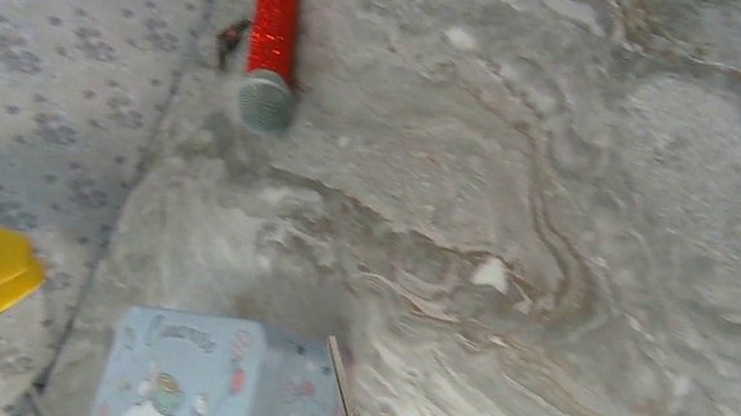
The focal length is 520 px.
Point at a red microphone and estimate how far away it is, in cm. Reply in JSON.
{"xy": [268, 101], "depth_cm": 43.8}
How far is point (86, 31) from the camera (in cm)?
62.7
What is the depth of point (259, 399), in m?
0.27
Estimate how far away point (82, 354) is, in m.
0.59
